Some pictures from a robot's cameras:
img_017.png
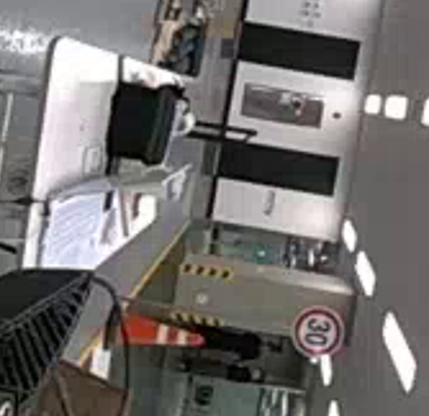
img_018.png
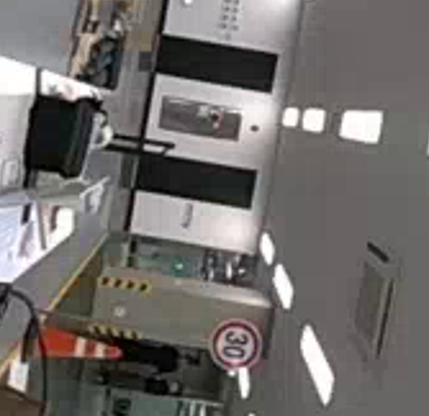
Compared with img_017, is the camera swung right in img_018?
yes

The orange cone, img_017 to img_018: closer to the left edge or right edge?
left edge

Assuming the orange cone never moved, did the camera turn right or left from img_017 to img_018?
right

